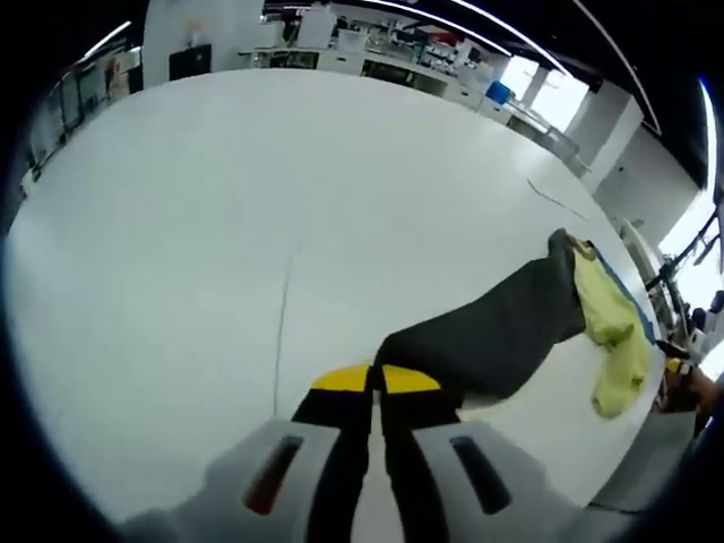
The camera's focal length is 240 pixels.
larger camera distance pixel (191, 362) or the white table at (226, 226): the white table at (226, 226)
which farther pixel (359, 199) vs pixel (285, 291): pixel (359, 199)
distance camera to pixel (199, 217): 18 cm
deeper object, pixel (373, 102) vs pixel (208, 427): pixel (373, 102)
